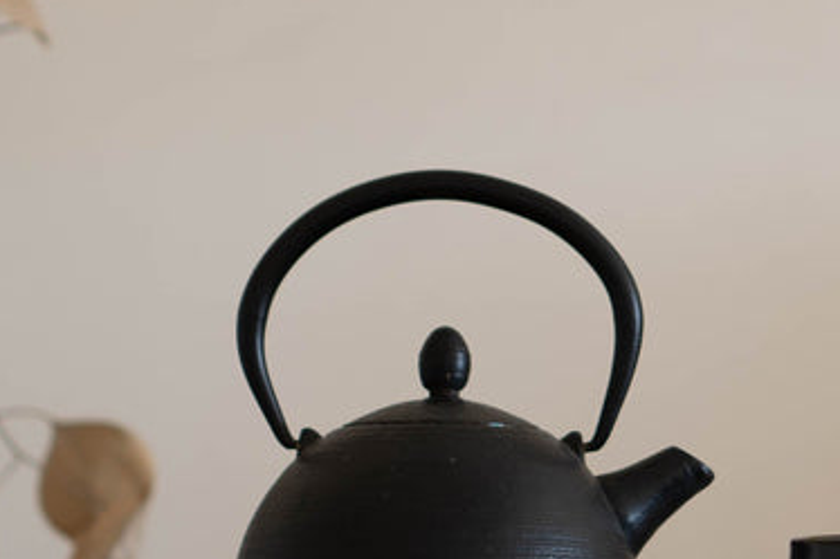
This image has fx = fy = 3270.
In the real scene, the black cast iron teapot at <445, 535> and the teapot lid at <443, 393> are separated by 7.8 cm, point to point.
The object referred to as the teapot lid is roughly 6.5 cm long.
